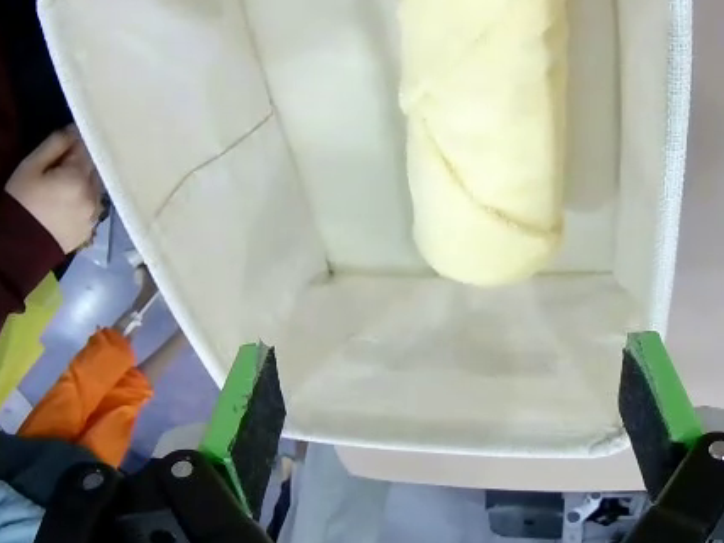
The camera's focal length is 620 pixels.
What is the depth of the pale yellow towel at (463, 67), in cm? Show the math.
True size ~ 7.1 cm
Endpoints: (400, 67), (568, 67)
Size in the image = 568 - 400 = 168 px
Depth = focal length * true size / size in the image = 620 * 7.1 / 168 = 26.2 cm
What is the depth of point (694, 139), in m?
0.33
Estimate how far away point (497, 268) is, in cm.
30.2
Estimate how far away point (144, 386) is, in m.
1.51
